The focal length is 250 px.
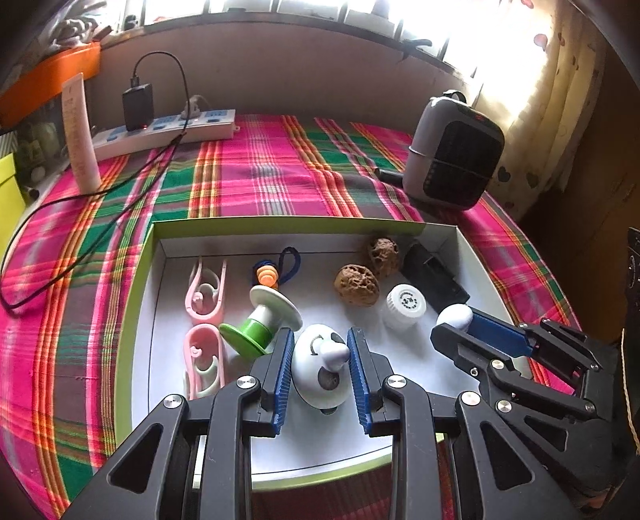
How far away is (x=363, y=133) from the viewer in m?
0.401

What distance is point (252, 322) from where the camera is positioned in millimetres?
116

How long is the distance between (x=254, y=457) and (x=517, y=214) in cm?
99.4

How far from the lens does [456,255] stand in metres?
0.196

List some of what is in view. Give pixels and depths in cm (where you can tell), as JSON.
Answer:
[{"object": "pin", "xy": [207, 337], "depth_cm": 11.4}, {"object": "black charger", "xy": [138, 107], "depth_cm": 21.6}, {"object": "grey heater", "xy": [456, 159], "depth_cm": 21.8}, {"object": "black case", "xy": [435, 275], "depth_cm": 16.8}, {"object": "blue cord", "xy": [297, 261]}, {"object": "pale tube", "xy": [80, 132]}]

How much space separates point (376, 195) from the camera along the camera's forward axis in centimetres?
26.2

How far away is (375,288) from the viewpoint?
0.150 metres

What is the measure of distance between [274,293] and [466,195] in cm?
26.2

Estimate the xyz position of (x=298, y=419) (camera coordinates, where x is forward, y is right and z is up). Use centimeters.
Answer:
(11.3, -1.2, -7.7)

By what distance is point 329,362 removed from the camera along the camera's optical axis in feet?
0.327

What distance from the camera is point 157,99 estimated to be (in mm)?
323

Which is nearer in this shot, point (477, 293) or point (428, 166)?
point (477, 293)

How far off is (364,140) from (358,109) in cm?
17.2

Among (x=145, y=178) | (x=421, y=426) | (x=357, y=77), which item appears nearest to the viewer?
(x=421, y=426)

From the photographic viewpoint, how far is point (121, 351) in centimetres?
8.2

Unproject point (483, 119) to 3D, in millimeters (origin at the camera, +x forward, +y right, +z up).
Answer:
(187, 179, 167)

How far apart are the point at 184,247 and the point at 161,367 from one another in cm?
8.1

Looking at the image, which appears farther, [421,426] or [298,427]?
[298,427]
